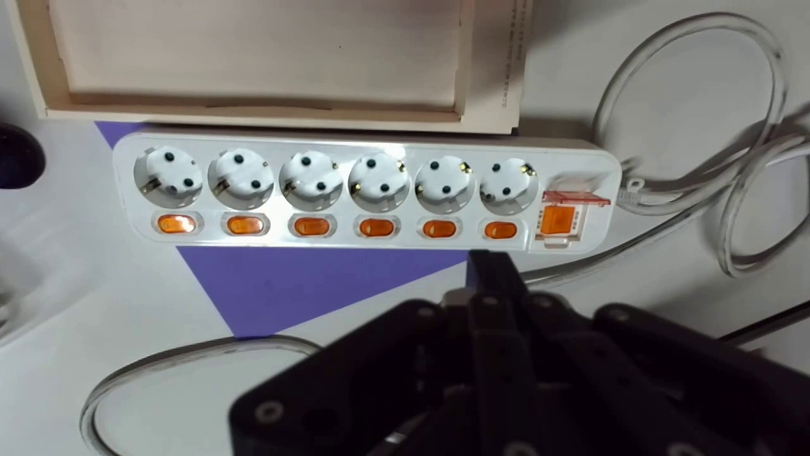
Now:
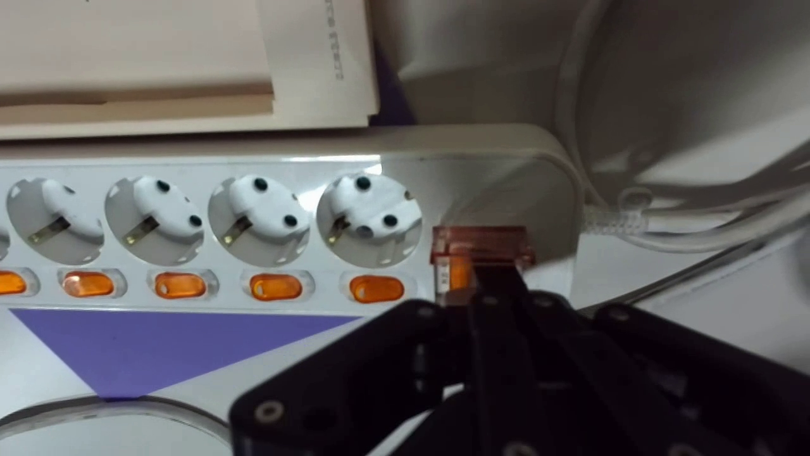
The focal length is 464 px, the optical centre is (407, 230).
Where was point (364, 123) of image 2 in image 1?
[509, 132]
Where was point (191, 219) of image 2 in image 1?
[381, 186]
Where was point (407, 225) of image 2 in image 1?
[516, 194]
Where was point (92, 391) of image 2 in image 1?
[230, 332]
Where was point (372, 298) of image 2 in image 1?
[497, 236]
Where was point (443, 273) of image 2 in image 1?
[539, 221]
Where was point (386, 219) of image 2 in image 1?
[504, 190]
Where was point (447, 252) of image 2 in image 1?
[552, 204]
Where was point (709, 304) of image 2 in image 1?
[660, 252]
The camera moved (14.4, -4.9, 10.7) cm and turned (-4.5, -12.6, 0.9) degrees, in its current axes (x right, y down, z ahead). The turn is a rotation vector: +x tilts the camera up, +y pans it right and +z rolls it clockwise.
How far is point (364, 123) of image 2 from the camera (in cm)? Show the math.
Match in image 1: (509, 132)
Lens distortion: small
Corrected for the turn = (509, 132) rotated by (4.5, 12.6, -0.9) degrees = (625, 81)
Shift in x = 625 − 364 = 261 px
Pixels from centre = 625 − 407 = 218 px
Depth = (focal length × move right − pixels from centre × move ahead) / shift = (464 × 14.4 − 218 × 10.7) / 261 = (6681.6 − 2332.6) / 261 = 4349 / 261 = 16.7 cm
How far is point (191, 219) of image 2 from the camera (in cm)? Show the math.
Match in image 1: (381, 186)
Lens distortion: small
Corrected for the turn = (381, 186) rotated by (4.5, 12.6, -0.9) degrees = (483, 148)
Shift in x = 483 − 191 = 292 px
Pixels from centre = 483 − 407 = 76 px
Depth = (focal length × move right − pixels from centre × move ahead) / shift = (464 × 14.4 − 76 × 10.7) / 292 = (6681.6 − 813.2) / 292 = 5868.4 / 292 = 20.1 cm
